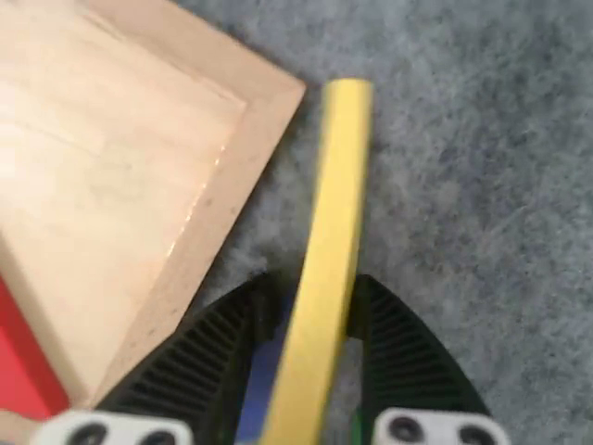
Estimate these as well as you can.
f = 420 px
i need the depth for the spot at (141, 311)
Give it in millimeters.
The depth is 124 mm.
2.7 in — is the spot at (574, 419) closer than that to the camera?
no
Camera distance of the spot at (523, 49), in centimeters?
That's 12.2 cm.
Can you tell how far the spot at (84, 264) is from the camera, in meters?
The camera is 0.119 m from the spot at (84, 264).
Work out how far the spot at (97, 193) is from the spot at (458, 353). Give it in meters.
roughly 0.129 m
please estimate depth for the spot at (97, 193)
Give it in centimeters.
Somewhere near 11.5 cm.
